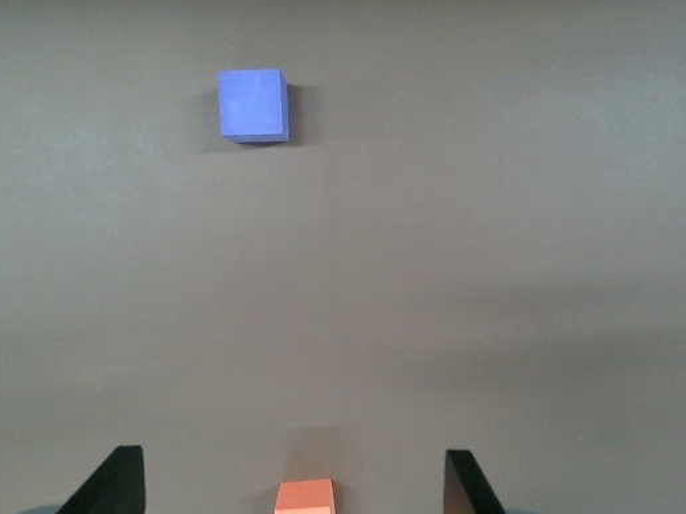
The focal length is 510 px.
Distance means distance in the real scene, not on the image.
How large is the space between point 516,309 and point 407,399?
160mm

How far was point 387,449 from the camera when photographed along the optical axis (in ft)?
1.95

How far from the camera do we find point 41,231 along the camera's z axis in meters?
0.56

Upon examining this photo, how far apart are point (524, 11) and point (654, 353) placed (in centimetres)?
40.4

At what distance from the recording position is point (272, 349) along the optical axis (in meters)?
0.58

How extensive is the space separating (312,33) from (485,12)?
0.18m

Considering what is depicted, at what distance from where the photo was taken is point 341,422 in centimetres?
58.9

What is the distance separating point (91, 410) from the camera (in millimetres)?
585

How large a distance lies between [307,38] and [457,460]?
0.50 m

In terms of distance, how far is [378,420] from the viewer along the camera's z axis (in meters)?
0.59

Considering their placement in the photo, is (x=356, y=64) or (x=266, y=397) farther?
(x=266, y=397)

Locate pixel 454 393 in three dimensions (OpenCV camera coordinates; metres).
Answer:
(0.127, 0.157, 0.586)

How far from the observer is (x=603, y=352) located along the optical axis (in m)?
0.58

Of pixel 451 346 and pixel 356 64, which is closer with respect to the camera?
pixel 356 64

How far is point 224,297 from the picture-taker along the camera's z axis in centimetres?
57.2

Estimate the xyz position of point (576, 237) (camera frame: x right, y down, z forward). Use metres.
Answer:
(0.257, -0.021, 0.567)

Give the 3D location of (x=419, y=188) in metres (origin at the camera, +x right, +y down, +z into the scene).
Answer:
(0.083, -0.074, 0.559)

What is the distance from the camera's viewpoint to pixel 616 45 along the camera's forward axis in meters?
0.55

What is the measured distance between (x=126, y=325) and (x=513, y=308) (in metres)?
0.44

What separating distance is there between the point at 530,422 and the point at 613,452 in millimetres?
107
